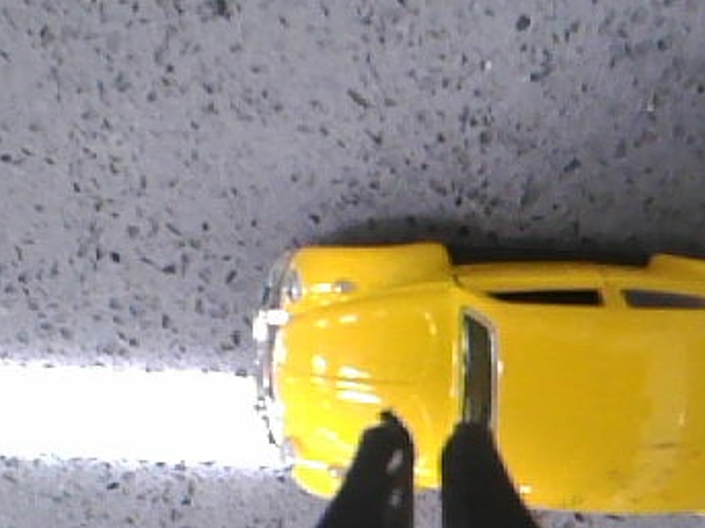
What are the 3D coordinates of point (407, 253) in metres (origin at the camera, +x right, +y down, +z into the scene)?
(0.010, -0.002, 0.182)

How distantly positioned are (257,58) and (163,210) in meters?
0.036

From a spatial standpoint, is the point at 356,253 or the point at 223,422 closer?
the point at 356,253

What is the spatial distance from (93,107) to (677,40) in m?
0.116

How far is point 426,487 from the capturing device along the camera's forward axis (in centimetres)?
9.7

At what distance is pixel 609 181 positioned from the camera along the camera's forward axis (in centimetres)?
19.6

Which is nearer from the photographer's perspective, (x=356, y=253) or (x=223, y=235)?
(x=356, y=253)

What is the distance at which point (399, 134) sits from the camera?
0.198m

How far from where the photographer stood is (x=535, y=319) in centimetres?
16.3

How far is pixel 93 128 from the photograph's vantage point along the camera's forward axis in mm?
203

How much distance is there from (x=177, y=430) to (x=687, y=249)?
0.108 metres

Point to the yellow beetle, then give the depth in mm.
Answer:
(576,379), 161 mm

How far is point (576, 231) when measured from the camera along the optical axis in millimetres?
197

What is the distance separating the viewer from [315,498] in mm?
206

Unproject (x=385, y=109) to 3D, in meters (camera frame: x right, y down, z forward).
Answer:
(0.007, -0.031, 0.198)

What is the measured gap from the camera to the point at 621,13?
19.3cm

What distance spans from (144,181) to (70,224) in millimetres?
17
